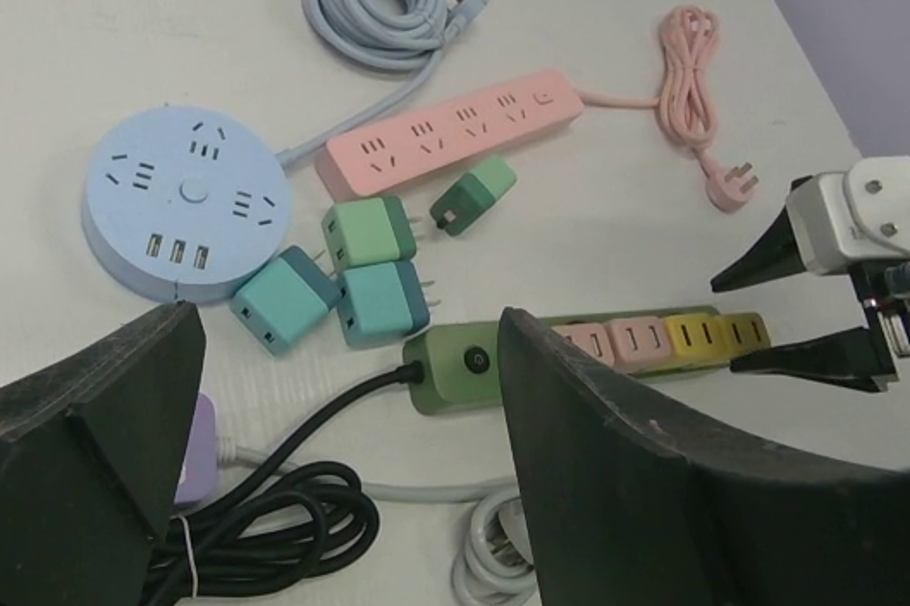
Camera's view: is rightward or leftward the way to push the round blue socket so it ends up touching the pink power strip? Rightward.
Which side edge of the image does the round blue socket manage to be nearer to than the pink power strip, right or left? Left.
